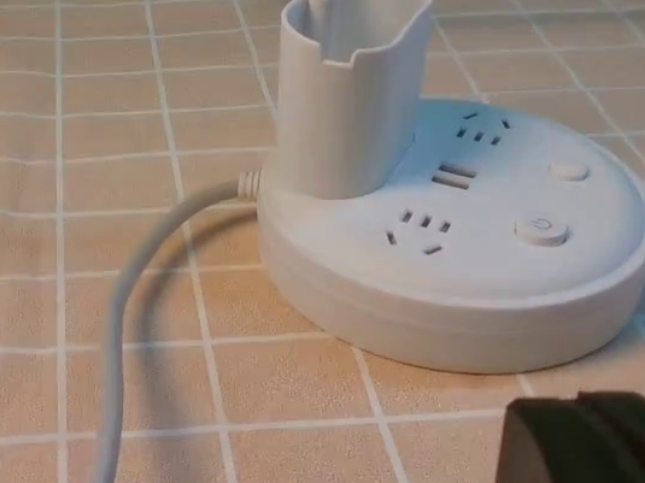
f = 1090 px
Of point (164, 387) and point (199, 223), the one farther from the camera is point (199, 223).
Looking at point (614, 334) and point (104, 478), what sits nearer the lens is point (104, 478).
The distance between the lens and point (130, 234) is 17 in.
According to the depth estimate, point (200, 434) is 14 in from the camera.
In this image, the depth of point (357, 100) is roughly 14 in.
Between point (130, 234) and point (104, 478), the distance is 5 in.
